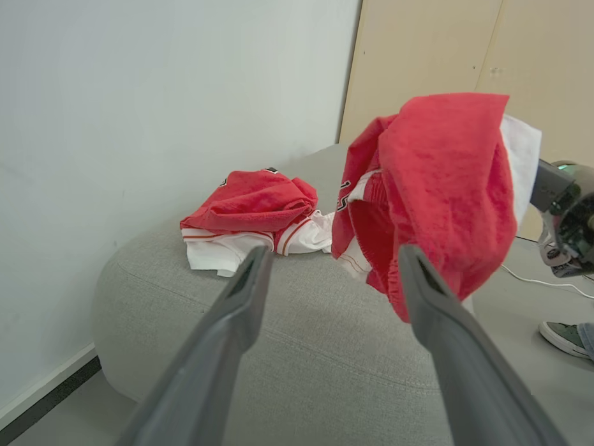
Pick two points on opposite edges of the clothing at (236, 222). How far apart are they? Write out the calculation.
True span ≈ 19.3 cm
Opposite edges: (182, 236), (316, 203)
Span in pixels = √((316 - 182)² + (236 - 203)²) = 138 px
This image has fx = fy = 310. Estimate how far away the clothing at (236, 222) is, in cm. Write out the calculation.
Depth = focal length · true span / span in pixels = 310 · 19.3 / 138 = 43.4 cm
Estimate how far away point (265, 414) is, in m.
0.371
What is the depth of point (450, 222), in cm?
15.4
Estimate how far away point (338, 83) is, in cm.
145.1
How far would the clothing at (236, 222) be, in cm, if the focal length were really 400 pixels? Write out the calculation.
Depth = focal length · true span / span in pixels = 400 · 19.3 / 138 = 55.9 cm
